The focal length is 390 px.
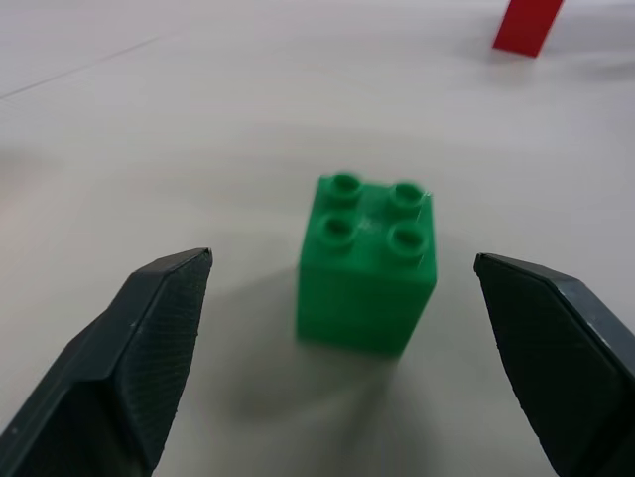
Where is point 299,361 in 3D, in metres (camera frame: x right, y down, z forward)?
(-0.005, 0.033, 0.106)

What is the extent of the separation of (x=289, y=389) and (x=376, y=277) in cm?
3.9

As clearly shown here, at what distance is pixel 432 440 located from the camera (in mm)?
91

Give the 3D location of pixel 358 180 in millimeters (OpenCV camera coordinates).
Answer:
(11, -15, 100)

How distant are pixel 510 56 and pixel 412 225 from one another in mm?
227

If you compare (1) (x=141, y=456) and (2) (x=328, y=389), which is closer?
(1) (x=141, y=456)

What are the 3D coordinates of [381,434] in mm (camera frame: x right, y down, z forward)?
(16, 47, 94)

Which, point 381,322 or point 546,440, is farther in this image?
point 381,322

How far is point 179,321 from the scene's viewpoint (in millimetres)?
76

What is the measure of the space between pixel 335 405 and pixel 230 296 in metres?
0.043

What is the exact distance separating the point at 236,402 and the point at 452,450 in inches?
2.04

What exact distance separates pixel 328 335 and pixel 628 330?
6.6 cm

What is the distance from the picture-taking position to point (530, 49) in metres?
0.252

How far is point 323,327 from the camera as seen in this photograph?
105 millimetres

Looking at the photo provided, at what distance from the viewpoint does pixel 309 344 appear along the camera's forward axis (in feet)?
0.362

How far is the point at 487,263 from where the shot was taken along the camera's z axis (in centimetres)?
9.9

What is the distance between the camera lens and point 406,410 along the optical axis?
97 millimetres

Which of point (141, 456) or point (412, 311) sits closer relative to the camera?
point (141, 456)

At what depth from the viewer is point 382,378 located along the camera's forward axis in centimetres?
10.4

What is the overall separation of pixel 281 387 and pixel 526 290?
63mm

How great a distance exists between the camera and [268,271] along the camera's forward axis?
12.2cm
